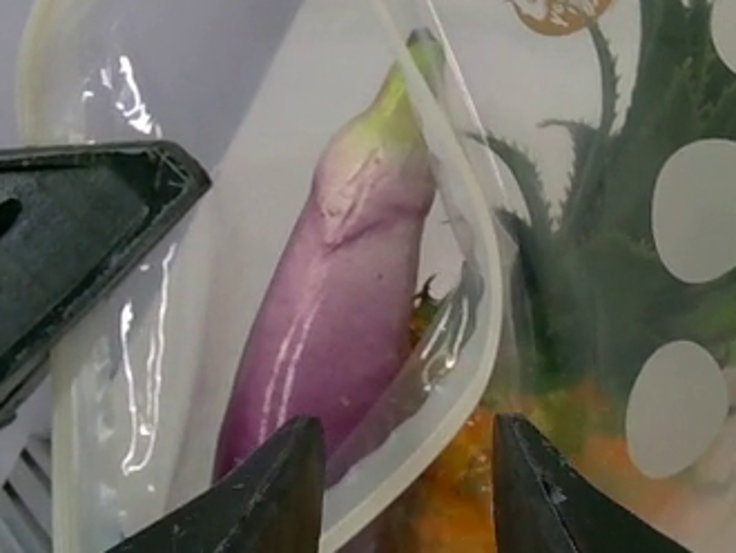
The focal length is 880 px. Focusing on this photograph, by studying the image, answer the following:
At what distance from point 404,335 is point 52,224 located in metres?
0.072

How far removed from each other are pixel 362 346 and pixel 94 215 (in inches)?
2.33

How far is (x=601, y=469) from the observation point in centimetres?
19.4

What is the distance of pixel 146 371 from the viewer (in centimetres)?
18.8

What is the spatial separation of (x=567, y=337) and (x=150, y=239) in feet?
0.286

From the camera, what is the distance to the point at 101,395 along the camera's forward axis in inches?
7.24

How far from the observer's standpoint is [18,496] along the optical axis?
70.8cm

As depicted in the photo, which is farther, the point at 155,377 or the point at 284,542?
the point at 155,377

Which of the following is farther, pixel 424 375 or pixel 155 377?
pixel 155 377

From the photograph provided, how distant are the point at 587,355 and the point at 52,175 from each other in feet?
0.376

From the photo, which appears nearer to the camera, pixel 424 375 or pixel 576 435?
pixel 424 375

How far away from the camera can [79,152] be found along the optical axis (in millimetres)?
176

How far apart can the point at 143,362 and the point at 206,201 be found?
0.120 feet

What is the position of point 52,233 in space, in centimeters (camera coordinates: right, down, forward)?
(-6.2, -0.8, 17.6)

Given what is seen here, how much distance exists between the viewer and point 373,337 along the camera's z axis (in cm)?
16.8

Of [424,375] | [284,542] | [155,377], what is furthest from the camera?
[155,377]

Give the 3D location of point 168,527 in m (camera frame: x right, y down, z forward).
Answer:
(-0.022, 0.027, 0.095)

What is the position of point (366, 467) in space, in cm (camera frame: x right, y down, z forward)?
(0.0, 3.6, 16.5)

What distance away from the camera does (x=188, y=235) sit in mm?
189

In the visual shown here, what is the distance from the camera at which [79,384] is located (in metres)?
0.183

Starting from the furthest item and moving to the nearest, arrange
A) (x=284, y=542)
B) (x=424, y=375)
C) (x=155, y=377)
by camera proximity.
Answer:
(x=155, y=377), (x=424, y=375), (x=284, y=542)

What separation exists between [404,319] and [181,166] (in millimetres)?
54

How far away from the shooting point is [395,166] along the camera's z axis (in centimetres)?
16.9
